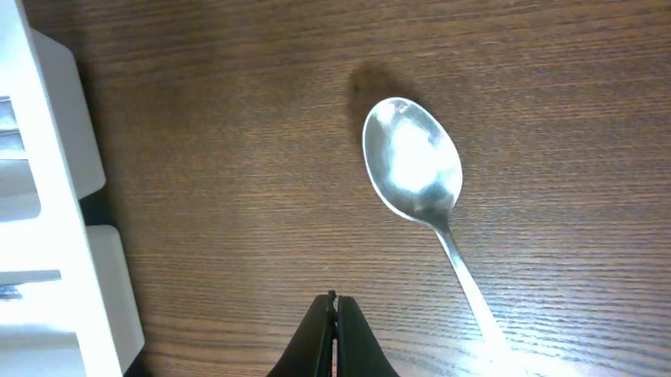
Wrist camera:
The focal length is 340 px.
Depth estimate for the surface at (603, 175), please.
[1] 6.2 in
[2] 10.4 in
1
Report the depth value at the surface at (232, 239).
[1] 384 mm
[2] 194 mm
2
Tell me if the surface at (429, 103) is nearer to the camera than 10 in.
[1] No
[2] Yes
2
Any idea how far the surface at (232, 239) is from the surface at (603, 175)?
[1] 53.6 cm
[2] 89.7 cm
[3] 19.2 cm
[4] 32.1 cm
3
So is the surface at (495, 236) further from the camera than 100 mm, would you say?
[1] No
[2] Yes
2
